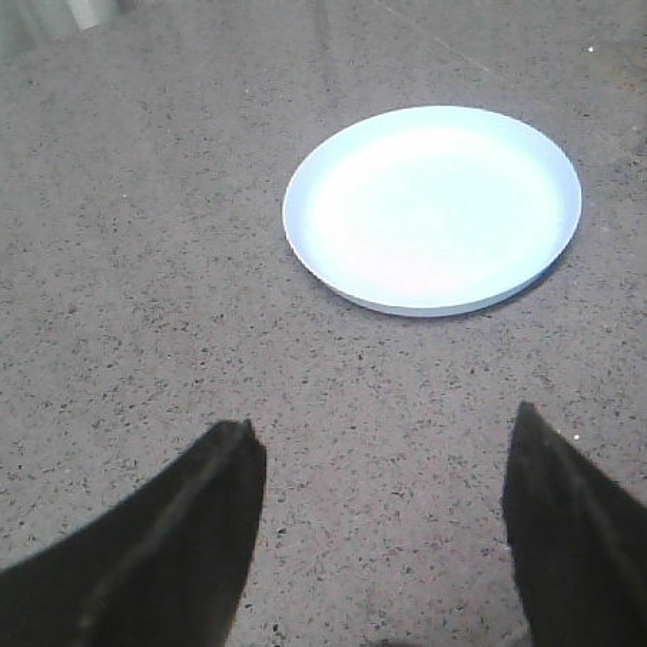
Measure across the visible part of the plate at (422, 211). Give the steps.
Actual size ≈ 18.1 cm
Edge pixels: (283, 223), (580, 199)
Size in pixels = √((580 - 283)² + (223 - 199)²) = 298 px
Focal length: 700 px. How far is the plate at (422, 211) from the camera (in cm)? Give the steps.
Distance = focal length · actual size / size in pixels = 700 · 18.1 / 298 = 42.5 cm
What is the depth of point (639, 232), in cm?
42.6
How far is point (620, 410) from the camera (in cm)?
35.1
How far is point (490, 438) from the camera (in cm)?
34.7
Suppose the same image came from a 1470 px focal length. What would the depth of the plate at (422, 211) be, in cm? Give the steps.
Distance = focal length · actual size / size in pixels = 1470 · 18.1 / 298 = 89.3 cm
